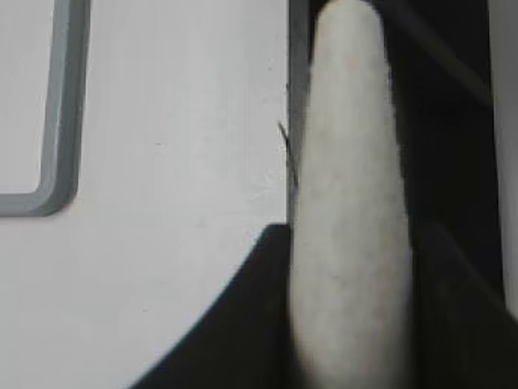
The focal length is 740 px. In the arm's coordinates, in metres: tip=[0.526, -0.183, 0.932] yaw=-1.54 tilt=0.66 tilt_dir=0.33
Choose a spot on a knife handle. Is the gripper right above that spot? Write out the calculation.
Knife handle: at (353, 202)
Going straight down, the gripper lands at: (355, 282)
Error right in the picture ≈ 0.005 m
Error up in the picture ≈ 0.011 m
Picture right, in the arm's axes = (cos(yaw), sin(yaw)) = (cos(-1.54), sin(-1.54)) = (0.031, -1.000)
Picture up, in the arm's axes = (-sin(yaw), cos(yaw)) = (1.000, 0.031)
Move = error right * picture right + error up * picture up = 0.005 * (0.031, -1.000) + 0.011 * (1.000, 0.031) = (0.011, -0.005) m
Goal = tip + move = (0.526, -0.183) + (0.011, -0.005) = (0.537, -0.188) m
Length of the move = sqrt(0.011^2 + (-0.005)^2) = 0.012 m
Lined up (within 0.02 m)? 0.012 < 0.02, so yes
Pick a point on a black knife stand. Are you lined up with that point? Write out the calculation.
Black knife stand: at (443, 20)
Going straight down, the gripper lands at: (355, 282)
Error right in the picture ≈ 0.004 m
Error up in the picture ≈ 0.097 m
Picture right, in the arm's axes = (cos(yaw), sin(yaw)) = (cos(-1.54), sin(-1.54)) = (0.031, -1.000)
Picture up, in the arm's axes = (-sin(yaw), cos(yaw)) = (1.000, 0.031)
Move = error right * picture right + error up * picture up = 0.004 * (0.031, -1.000) + 0.097 * (1.000, 0.031) = (0.097, -0.001) m
Goal = tip + move = (0.526, -0.183) + (0.097, -0.001) = (0.623, -0.184) m
Length of the move = sqrt(0.097^2 + (-0.001)^2) = 0.097 m
Lined up (within 0.02 m)? 0.097 >= 0.02, so no
